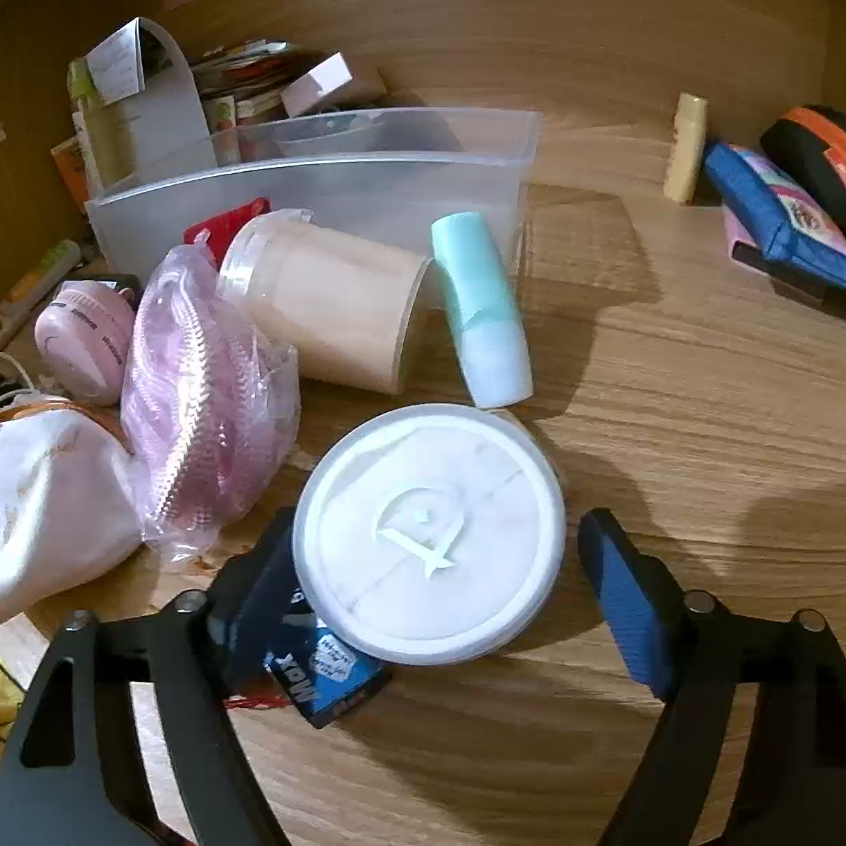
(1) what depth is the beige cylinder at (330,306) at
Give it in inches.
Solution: 5.2 in
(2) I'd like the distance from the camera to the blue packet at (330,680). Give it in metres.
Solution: 0.092 m
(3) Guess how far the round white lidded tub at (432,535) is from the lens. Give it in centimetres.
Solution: 9.0 cm
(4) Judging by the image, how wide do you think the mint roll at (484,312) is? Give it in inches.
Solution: 1.0 in
